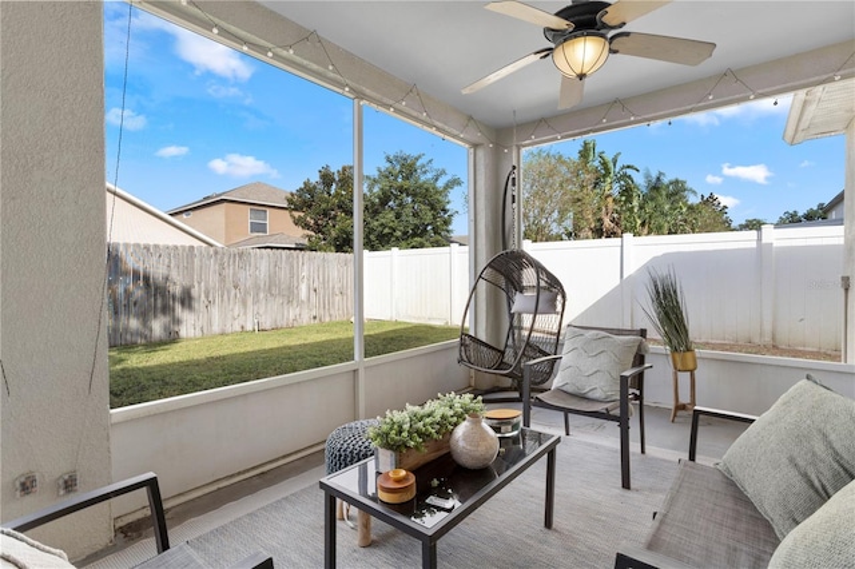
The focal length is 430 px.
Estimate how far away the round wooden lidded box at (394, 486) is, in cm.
149.1
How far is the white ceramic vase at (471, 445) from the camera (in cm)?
173.9
